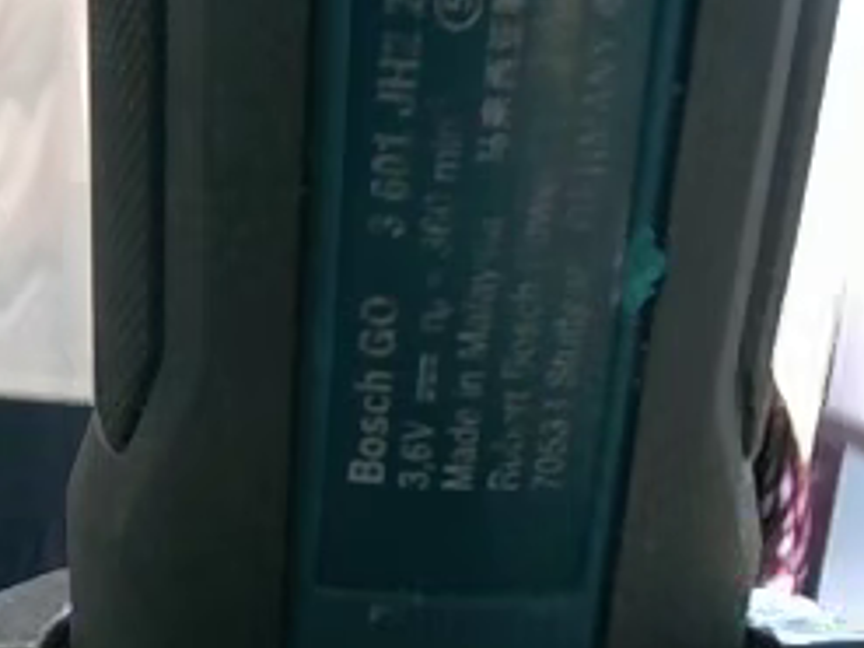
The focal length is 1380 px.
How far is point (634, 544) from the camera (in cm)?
6.5
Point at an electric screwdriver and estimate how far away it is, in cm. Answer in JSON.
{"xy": [452, 113], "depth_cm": 5.8}
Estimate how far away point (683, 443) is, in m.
0.064
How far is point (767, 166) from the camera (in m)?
0.061
